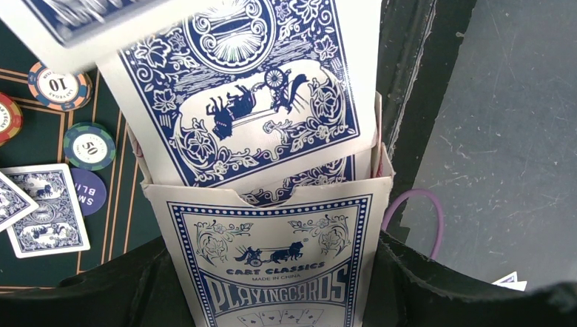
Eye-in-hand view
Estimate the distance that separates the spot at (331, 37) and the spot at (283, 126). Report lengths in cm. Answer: 2.5 cm
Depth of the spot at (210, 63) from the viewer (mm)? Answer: 76 mm
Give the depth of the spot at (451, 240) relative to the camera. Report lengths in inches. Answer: 16.8 in
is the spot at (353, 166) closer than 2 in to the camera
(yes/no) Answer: no
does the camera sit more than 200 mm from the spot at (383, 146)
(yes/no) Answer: no
